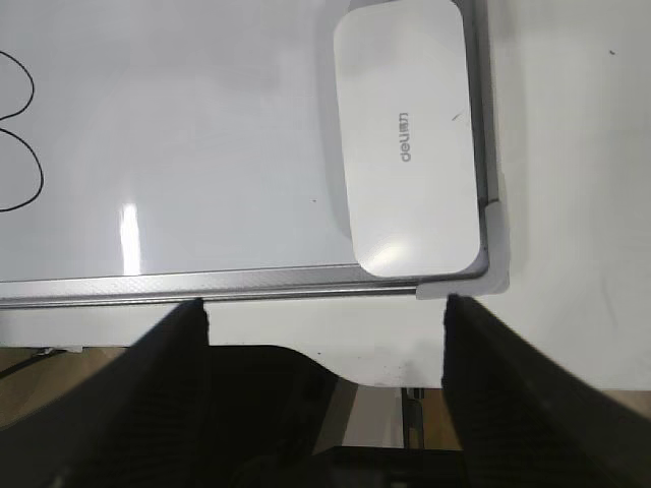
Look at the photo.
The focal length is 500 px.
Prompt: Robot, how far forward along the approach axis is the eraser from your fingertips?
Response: The eraser: 138mm.

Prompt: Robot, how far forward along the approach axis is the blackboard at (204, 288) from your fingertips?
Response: The blackboard: 163mm.

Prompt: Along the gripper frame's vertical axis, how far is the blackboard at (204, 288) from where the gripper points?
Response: It's 87mm down in the gripper's frame.

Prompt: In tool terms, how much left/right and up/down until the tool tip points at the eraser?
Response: Move 45mm to the right and 12mm up.

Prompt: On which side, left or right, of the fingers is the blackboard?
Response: From what I can see, left.

